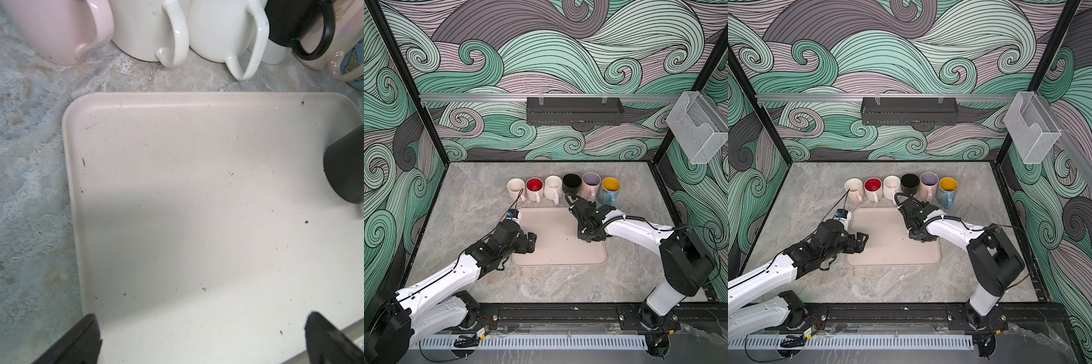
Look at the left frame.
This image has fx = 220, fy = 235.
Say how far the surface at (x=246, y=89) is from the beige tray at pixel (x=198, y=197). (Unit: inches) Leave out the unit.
6.2
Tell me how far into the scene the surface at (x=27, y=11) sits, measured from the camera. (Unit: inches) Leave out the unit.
7.2
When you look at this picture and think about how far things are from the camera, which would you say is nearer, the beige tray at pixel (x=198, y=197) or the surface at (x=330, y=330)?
surface at (x=330, y=330)
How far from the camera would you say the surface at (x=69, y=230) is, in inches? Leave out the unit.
7.4
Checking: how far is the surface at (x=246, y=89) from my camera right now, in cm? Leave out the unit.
29.0
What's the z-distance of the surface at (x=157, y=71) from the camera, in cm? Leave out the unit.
26.5
